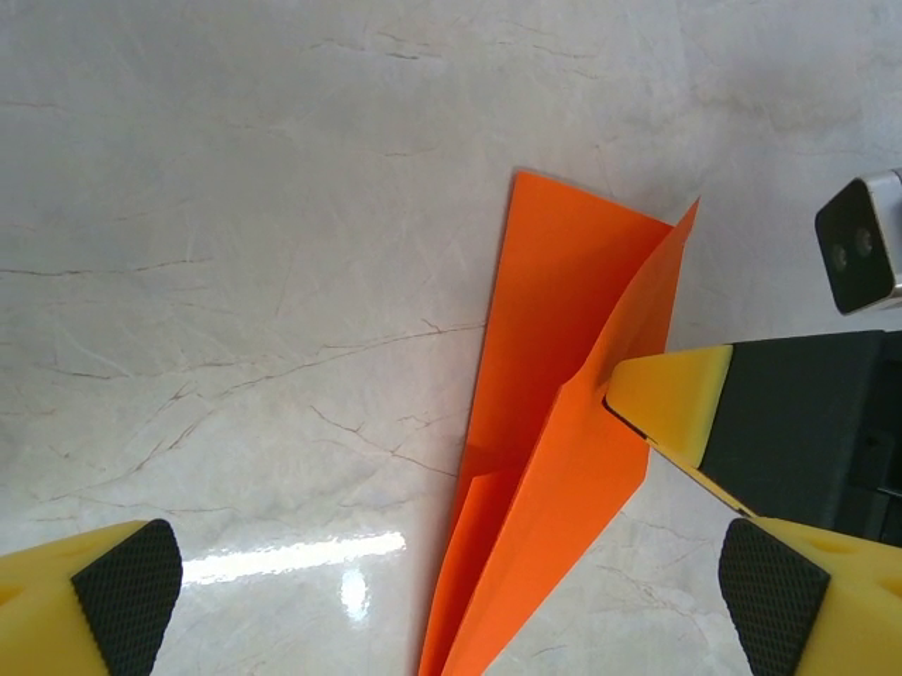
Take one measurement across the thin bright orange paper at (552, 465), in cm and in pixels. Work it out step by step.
Physical size ~ 16.0 cm
Edges: (521, 626), (605, 200)
Apparent size = sqrt((605 - 521)**2 + (626 - 200)**2) = 434 px
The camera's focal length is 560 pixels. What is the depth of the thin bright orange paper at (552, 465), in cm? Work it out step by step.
Depth = focal length * physical size / apparent size = 560 * 16.0 / 434 = 20.6 cm
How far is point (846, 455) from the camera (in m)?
0.138
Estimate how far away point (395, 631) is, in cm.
17.7
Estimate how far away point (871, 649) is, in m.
0.063
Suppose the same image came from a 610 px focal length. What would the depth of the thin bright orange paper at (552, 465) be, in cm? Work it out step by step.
Depth = focal length * physical size / apparent size = 610 * 16.0 / 434 = 22.5 cm
